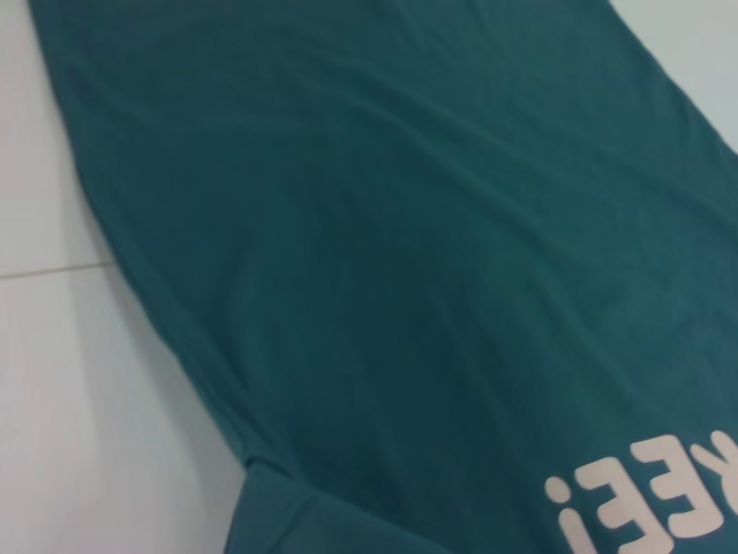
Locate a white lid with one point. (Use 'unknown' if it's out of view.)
unknown
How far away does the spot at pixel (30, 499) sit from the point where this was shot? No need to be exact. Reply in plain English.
The camera is 291mm from the spot at pixel (30, 499).
